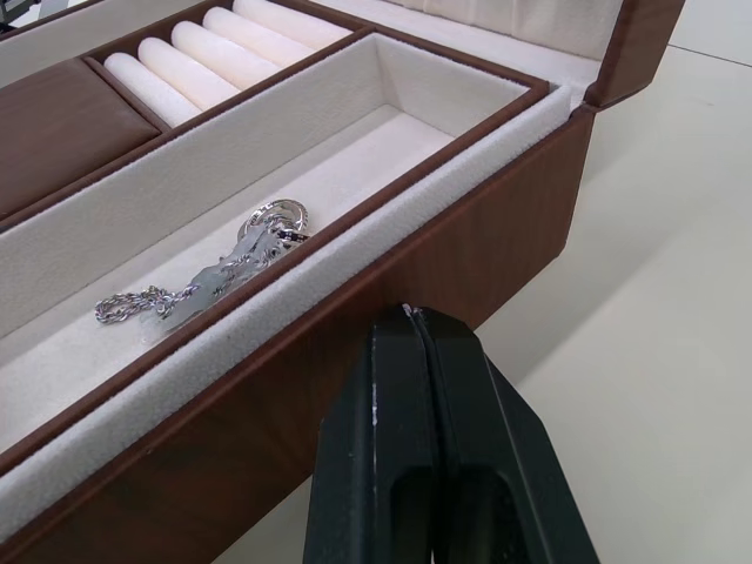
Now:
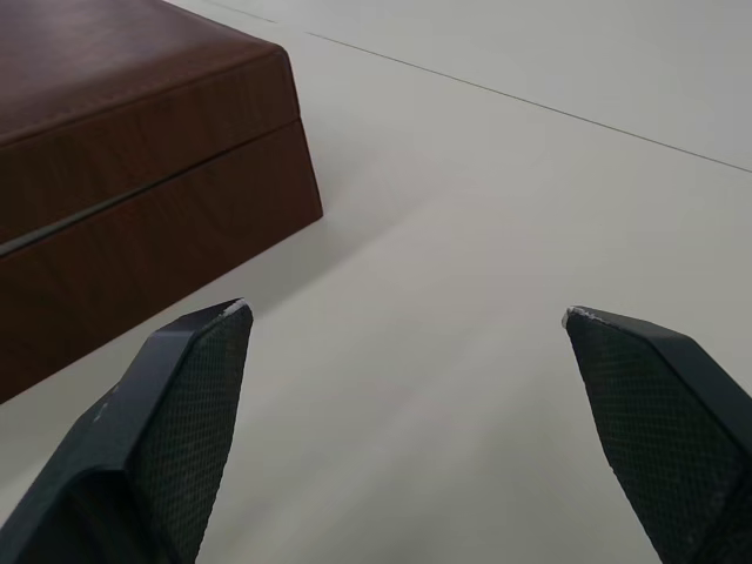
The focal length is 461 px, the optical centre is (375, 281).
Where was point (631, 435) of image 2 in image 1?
on the gripper
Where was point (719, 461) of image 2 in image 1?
on the gripper
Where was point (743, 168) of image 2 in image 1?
out of view
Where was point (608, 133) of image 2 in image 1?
out of view
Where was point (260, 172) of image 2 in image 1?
[515, 215]
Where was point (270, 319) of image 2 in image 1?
hidden
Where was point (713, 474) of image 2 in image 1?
on the gripper
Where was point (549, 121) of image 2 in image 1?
out of view
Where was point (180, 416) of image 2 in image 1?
on the gripper
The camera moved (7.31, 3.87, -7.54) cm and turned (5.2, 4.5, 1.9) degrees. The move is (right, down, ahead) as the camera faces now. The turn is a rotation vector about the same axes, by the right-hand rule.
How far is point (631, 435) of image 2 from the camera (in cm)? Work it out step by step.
Same point in image 1: it moves with the camera, so can't triangulate
Depth by eye ≈ 7.8 cm
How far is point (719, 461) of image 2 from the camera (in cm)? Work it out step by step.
Same point in image 1: it moves with the camera, so can't triangulate
Depth by eye ≈ 5.9 cm
